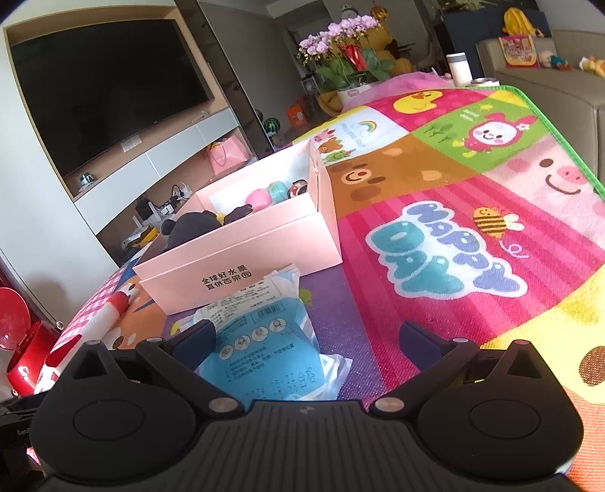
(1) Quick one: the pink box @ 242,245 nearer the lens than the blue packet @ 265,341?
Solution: no
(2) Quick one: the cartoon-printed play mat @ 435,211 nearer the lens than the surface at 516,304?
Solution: no
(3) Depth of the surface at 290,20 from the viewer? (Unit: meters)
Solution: 4.098 m
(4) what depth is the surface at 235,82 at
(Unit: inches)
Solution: 90.1 in
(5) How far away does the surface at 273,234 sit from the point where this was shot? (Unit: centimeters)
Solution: 21.4 cm
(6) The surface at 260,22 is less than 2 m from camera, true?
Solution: no
